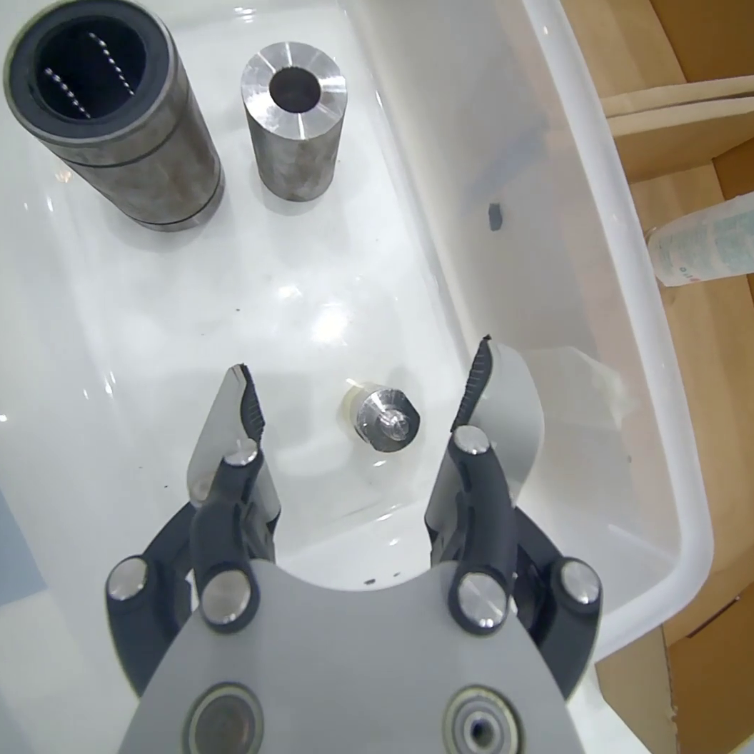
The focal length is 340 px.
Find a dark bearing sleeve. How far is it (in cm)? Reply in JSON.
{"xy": [115, 122], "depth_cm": 9.3}
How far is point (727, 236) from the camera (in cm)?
15.3
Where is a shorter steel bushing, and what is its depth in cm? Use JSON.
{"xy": [292, 133], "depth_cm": 12.1}
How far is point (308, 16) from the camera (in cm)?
17.0
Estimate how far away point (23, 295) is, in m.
0.149
